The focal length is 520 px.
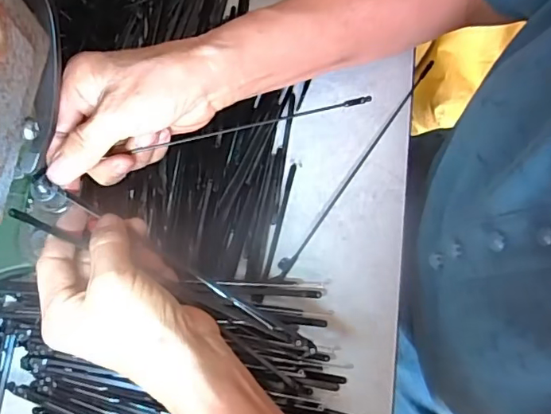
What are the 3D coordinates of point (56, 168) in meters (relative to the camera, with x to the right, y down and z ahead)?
(-0.125, -0.022, 0.292)

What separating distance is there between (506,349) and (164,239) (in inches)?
8.55

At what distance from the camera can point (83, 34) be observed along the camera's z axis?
379 mm

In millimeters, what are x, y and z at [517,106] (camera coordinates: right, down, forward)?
(130, -54, 285)

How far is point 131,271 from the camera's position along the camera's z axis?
25.8 centimetres

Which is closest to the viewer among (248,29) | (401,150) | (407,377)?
(248,29)

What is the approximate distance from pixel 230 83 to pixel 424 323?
215 mm

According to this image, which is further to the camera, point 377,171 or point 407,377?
point 407,377

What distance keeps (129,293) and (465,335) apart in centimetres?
18.2

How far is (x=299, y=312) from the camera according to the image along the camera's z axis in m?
0.344

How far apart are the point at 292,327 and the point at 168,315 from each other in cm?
11.6

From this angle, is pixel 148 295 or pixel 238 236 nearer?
pixel 148 295

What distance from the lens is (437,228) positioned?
0.339 meters

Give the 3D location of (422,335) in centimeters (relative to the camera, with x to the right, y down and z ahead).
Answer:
(10.6, 9.3, 38.1)

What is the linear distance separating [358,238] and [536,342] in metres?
0.137

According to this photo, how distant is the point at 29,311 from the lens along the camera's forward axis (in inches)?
13.20

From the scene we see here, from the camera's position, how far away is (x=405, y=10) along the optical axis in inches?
13.25

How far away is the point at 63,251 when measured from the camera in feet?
0.930

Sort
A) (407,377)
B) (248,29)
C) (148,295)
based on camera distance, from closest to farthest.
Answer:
1. (148,295)
2. (248,29)
3. (407,377)

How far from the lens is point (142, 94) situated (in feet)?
0.922

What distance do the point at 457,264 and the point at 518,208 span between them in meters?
0.049

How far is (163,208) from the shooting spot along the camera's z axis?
0.358 m
